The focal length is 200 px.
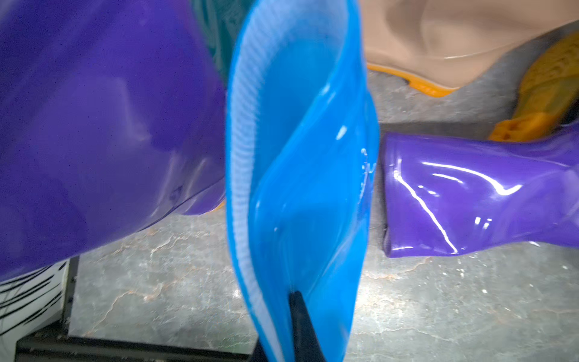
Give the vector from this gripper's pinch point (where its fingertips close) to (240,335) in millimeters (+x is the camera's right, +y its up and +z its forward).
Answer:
(-70, -160, 205)

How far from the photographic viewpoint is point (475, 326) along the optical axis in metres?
0.30

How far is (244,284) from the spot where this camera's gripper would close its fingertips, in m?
0.04

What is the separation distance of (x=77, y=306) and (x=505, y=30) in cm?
63.2

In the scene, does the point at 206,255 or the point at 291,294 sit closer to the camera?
the point at 291,294

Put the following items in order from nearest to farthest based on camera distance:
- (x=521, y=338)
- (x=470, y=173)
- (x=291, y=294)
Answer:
(x=291, y=294), (x=470, y=173), (x=521, y=338)

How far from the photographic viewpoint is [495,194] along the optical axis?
0.25 m

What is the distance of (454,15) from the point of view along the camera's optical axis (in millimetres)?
210

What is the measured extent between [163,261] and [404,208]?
0.36m

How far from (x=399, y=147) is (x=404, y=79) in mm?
128

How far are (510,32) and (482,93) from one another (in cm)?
15.0

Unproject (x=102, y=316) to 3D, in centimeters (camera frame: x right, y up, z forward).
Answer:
(-27.9, -18.7, 30.3)

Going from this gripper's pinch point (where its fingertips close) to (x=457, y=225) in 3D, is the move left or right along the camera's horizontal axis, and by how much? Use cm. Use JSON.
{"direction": "right", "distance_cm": 22.6}

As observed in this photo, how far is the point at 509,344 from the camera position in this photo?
0.974ft

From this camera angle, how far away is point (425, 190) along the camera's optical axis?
0.890 feet

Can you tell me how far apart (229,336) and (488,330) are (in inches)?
15.17

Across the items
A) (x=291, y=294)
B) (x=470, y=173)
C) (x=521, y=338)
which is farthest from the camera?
(x=521, y=338)

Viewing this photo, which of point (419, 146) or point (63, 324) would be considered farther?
point (63, 324)

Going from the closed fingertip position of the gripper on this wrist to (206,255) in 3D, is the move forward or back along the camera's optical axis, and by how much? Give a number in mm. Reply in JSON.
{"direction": "forward", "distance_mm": 214}

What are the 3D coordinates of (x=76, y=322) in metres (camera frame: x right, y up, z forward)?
(-0.317, -0.196, 0.303)

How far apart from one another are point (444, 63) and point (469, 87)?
4.36 inches

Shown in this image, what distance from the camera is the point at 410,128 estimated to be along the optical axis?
32.1cm

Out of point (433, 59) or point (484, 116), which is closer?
point (433, 59)

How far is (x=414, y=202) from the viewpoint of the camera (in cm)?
27.7

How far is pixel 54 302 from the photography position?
12.31 inches

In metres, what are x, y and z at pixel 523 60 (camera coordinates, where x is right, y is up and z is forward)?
(0.384, 0.187, 0.328)

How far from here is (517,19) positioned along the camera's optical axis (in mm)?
190
